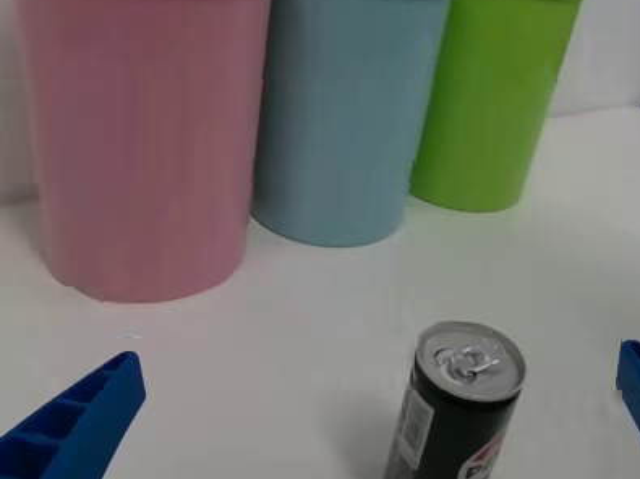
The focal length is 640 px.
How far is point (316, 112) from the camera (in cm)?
49.2
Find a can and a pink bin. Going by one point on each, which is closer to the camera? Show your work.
Can: at (460, 397), depth ≈ 27.9 cm
Pink bin: at (145, 91), depth ≈ 37.7 cm
Depths: 27.9 < 37.7
Closer to the camera: can
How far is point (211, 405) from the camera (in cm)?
38.0
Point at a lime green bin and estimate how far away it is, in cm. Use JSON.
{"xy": [503, 47], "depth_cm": 56.5}
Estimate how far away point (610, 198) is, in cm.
72.7
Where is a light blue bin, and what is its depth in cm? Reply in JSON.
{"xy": [349, 65], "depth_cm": 47.3}
